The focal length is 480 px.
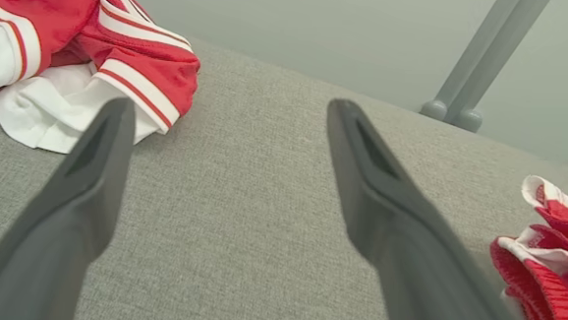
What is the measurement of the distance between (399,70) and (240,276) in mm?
566

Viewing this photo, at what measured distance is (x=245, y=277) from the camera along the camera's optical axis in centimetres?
26.1

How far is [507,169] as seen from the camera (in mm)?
446

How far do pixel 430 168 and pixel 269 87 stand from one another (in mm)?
142

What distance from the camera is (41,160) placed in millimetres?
263

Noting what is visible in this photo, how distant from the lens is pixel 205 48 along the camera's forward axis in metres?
0.429

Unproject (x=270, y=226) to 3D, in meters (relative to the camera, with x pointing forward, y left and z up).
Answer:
(0.291, 0.008, -0.038)

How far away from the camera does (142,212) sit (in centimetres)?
26.4

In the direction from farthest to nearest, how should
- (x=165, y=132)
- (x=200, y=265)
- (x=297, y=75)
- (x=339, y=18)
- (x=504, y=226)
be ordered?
(x=339, y=18)
(x=297, y=75)
(x=504, y=226)
(x=165, y=132)
(x=200, y=265)

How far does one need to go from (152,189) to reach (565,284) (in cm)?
22.2

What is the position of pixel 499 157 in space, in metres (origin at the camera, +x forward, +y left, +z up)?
(0.465, -0.193, 0.005)

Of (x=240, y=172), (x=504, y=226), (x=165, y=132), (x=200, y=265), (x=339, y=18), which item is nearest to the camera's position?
(x=200, y=265)

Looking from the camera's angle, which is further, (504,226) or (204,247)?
(504,226)

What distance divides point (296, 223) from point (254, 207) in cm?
2.7

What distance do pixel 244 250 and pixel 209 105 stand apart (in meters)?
0.126

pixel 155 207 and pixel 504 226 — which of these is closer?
pixel 155 207

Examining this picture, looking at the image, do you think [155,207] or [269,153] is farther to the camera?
[269,153]

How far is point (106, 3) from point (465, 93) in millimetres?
619

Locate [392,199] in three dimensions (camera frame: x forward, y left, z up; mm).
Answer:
(87, -18, -6)

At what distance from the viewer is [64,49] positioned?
1.037 ft

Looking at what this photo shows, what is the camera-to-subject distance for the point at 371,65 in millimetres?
747

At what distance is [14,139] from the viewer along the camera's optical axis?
265 millimetres

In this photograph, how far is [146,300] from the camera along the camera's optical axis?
233 mm
